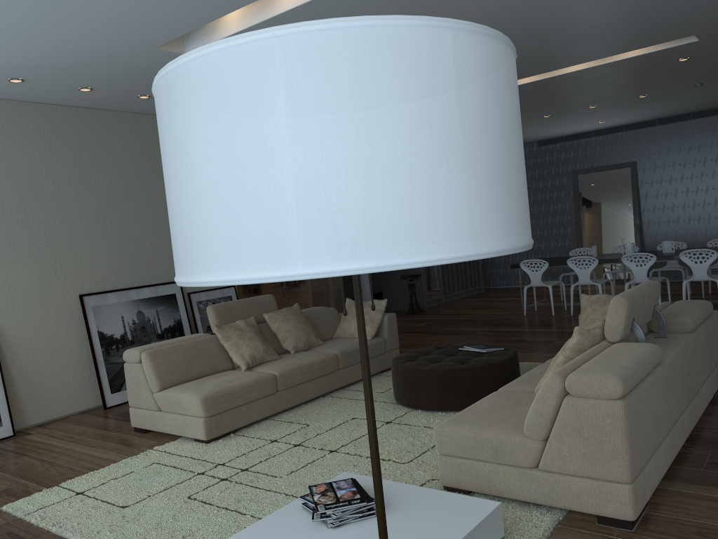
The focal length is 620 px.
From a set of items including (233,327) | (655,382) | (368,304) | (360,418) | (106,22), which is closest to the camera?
(655,382)

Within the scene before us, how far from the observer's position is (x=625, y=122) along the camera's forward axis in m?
11.4

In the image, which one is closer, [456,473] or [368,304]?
[456,473]

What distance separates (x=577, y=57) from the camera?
6315 mm

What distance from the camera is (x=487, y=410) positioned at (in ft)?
11.3

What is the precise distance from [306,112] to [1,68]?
4.93 metres

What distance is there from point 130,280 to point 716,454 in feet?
17.9

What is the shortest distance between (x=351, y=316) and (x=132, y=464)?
277 cm

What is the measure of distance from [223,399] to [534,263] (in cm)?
626

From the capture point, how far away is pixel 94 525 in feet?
11.0

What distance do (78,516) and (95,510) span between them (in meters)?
0.09

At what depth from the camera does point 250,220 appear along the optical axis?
0.94 meters

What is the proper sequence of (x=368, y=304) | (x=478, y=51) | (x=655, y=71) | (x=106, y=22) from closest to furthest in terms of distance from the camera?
(x=478, y=51)
(x=106, y=22)
(x=368, y=304)
(x=655, y=71)

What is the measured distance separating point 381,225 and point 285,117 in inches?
8.3

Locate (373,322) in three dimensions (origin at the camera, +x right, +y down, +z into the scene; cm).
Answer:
(15, 54, 633)

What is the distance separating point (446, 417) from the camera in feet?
15.1

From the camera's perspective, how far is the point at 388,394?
5.44 m

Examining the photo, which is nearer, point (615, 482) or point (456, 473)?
point (615, 482)

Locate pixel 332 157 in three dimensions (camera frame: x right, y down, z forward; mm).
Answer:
(-38, -162, 900)

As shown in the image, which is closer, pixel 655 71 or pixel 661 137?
pixel 655 71

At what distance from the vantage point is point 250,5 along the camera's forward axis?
4449mm

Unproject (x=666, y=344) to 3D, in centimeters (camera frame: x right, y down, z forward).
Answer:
(183, 44, 370)

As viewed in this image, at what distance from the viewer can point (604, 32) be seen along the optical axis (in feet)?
18.2
